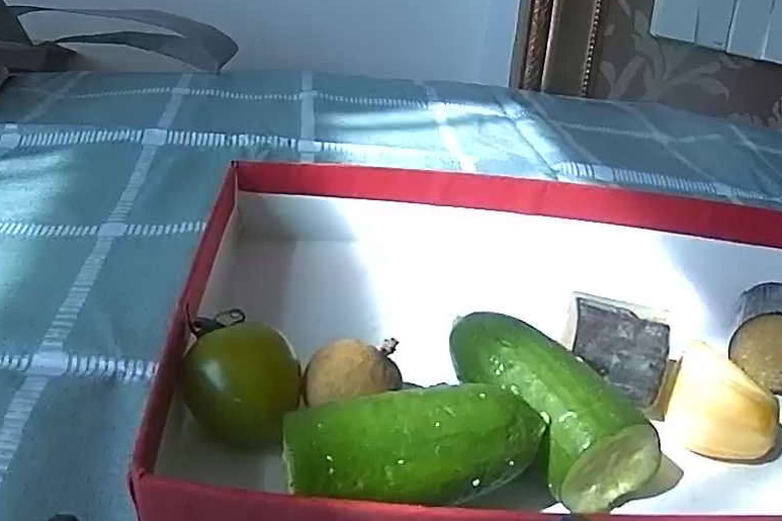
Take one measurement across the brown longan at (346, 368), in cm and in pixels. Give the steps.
True span ~ 2.5 cm
Opposite edges: (305, 378), (390, 359)
Span in the image = sqrt((390 - 305)**2 + (378 - 359)**2) = 87 px
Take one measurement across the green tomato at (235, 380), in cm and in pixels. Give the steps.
True span ~ 3.5 cm
Opposite edges: (207, 434), (265, 324)
Span in the image = sqrt((265 - 207)**2 + (434 - 324)**2) = 124 px
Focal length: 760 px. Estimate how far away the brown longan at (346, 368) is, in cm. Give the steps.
Distance = focal length * true span / span in the image = 760 * 2.5 / 87 = 21.8 cm
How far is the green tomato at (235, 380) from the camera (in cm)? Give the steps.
Distance = focal length * true span / span in the image = 760 * 3.5 / 124 = 21.5 cm
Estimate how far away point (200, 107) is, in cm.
47.7
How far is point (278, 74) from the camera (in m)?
0.550
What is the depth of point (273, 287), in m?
0.293
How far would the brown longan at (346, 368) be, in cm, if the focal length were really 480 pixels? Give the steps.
Distance = focal length * true span / span in the image = 480 * 2.5 / 87 = 13.8 cm
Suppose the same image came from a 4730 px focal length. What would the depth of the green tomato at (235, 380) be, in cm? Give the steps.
Distance = focal length * true span / span in the image = 4730 * 3.5 / 124 = 133.5 cm
